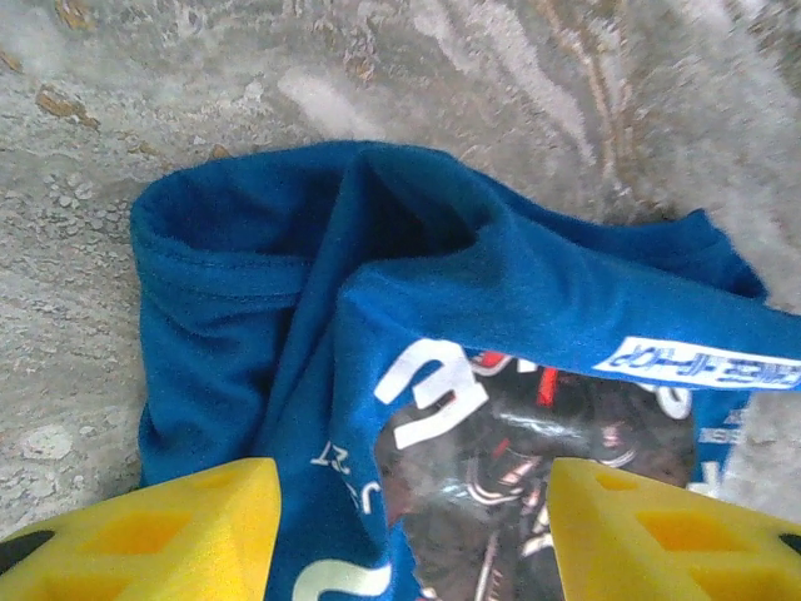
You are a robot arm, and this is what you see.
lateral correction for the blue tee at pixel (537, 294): 2.5 cm to the right.
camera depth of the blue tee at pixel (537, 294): 10.1 cm.
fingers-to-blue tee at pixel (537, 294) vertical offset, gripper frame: 2.9 cm up.
